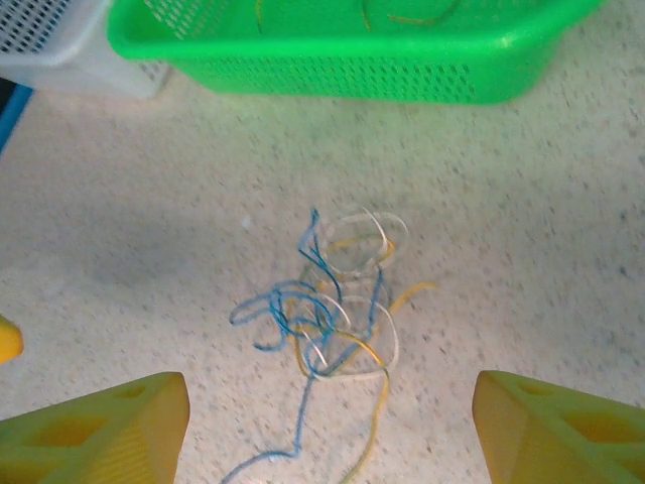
Prompt: how far to the green plastic basket @ <435, 50> from the fingertips
1. 0.365 m
2. 0.169 m
Response: 2

Prompt: do i go right to grab the white basket @ <36, 55>?
1. No
2. Yes
Response: 1

Prompt: If I want the jaws centered on the white basket @ <36, 55> vertically in the wrist view, how far up or down do I go?
1. down 0.070 m
2. up 0.070 m
Response: 2

Prompt: How far to go forward till I'm level with the white basket @ <36, 55>?
1. 2.548 m
2. 0.637 m
3. 0.318 m
4. 1.274 m
Response: 3

